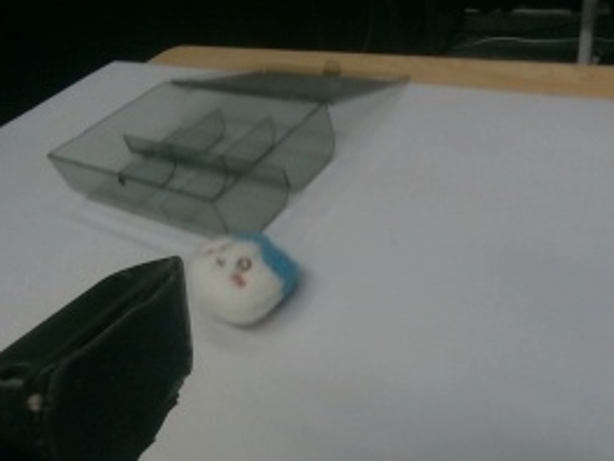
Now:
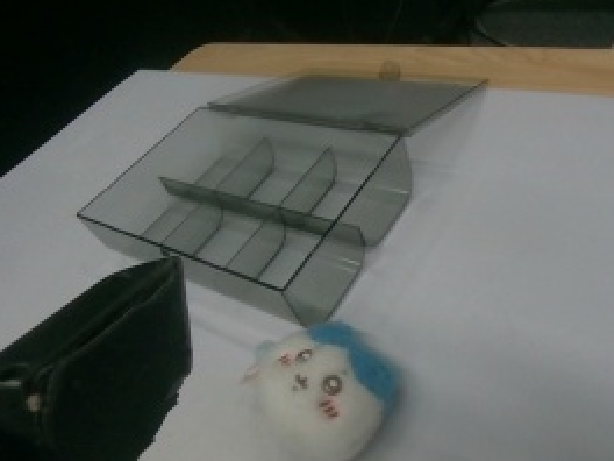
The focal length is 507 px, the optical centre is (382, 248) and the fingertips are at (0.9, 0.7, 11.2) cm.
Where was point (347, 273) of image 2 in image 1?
[273, 208]
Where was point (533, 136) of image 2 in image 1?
[439, 117]
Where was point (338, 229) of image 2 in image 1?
[267, 170]
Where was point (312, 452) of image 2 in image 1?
[224, 313]
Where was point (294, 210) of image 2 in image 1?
[234, 157]
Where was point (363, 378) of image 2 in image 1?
[269, 261]
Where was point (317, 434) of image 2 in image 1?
[228, 297]
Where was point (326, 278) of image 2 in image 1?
[255, 210]
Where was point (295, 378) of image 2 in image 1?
[216, 260]
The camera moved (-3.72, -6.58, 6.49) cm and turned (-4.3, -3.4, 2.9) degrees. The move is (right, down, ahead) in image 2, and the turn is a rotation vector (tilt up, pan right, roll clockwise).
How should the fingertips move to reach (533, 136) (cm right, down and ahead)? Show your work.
Match in image 1: (439, 117)
Lens distortion: small
Corrected for the turn = (439, 117) rotated by (4.3, 3.4, -2.9) degrees = (463, 71)
Parallax in x = 463 - 533 = -70 px
Pixels from centre = 463 - 382 = 81 px
Depth = (focal length * move right - pixels from centre * move ahead) / parallax = (507 * (-3.72) - 81 * 6.49) / (-70) = (-1886.04 - 525.69) / (-70) = -2411.73 / (-70) = 34.5 cm
Right of the camera = (x - centre x) * depth / focal length = (533 - 382) * 34.5 / 507 = 10.3 cm
Down from the camera = (y - centre y) * depth / focal length = (136 - 248) * 34.5 / 507 = -7.6 cm
From the fingertips = (right, down, depth) - fingertips = (10.3, -7.6, 34.5) - (0.9, 0.7, 11.2) = (9.4, -8.3, 23.3) cm
Between the fingers? no
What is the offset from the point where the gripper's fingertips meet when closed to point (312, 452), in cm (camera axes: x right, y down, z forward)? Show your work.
Match in image 1: (224, 313)
Lens distortion: small
Corrected for the turn = (224, 313) rotated by (4.3, 3.4, -2.9) degrees = (260, 281)
Parallax in y = 281 - 452 = -171 px
Pixels from centre = 281 - 248 = 33 px
Depth = (focal length * move down - pixels from centre * move ahead) / parallax = (507 * (-6.58) - 33 * 6.49) / (-171) = (-3336.06 - 214.17) / (-171) = -3550.23 / (-171) = 20.8 cm
Right of the camera = (x - centre x) * depth / focal length = (312 - 382) * 20.8 / 507 = -2.9 cm
Down from the camera = (y - centre y) * depth / focal length = (452 - 248) * 20.8 / 507 = 8.4 cm
From the fingertips = (right, down, depth) - fingertips = (-2.9, 8.4, 20.8) - (0.9, 0.7, 11.2) = (-3.8, 7.7, 9.6) cm
Between the fingers? no
